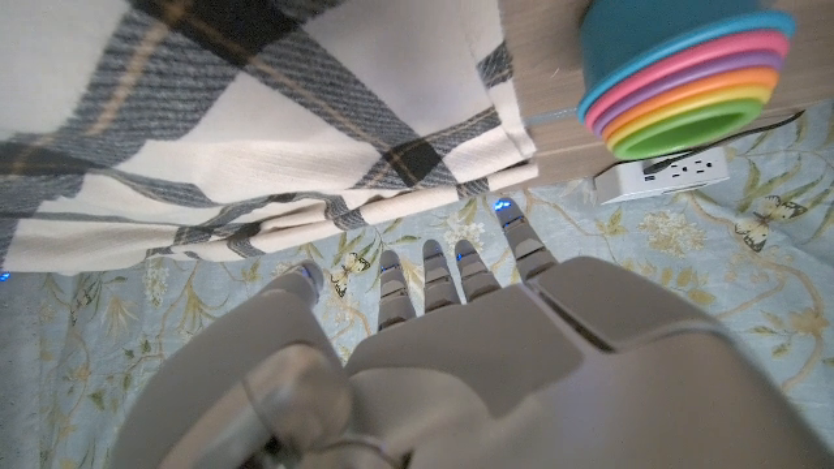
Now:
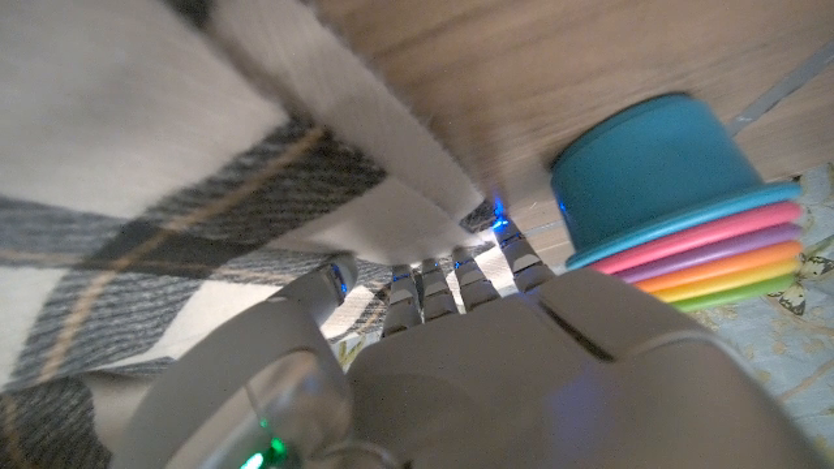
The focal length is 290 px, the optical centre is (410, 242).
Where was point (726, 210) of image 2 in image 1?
[726, 28]
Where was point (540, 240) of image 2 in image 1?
[549, 135]
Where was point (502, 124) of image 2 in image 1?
out of view
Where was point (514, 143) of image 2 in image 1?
out of view
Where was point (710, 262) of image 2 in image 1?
[699, 80]
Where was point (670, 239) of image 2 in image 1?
[671, 58]
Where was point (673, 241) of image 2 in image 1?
[673, 60]
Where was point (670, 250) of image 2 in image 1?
[668, 70]
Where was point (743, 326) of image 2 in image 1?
[706, 256]
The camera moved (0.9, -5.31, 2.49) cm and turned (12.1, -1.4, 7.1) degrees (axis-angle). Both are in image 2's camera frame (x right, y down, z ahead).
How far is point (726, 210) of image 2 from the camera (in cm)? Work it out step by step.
Match in image 1: (726, 28)
Lens distortion: small, but non-square pixels can throw off triangulation
Estimated depth ≈ 9.3 cm
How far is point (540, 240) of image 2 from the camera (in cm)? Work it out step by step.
Match in image 1: (549, 135)
Lens distortion: small, but non-square pixels can throw off triangulation
Estimated depth ≈ 27.7 cm
